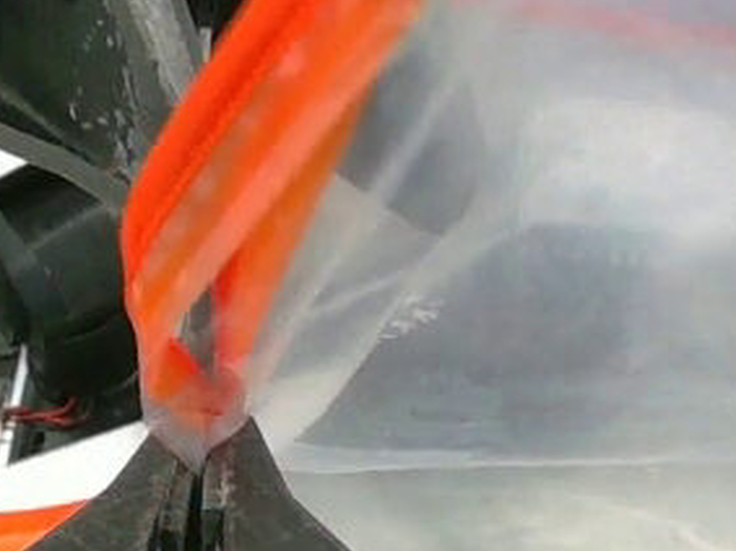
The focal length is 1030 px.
**Guess how far the point at (131, 383) is from the lens.**
20.3 inches

**So how far away from us is the point at (172, 391) in this picture?**
4.9 inches

**Tell me the distance from the viewpoint to the point at (240, 292).**
4.6 inches

**For the log: distance between the point at (224, 224) and the point at (131, 383)?**
16.7 inches

**What distance is there between the point at (183, 274) and the point at (154, 37)?**
1.1 inches

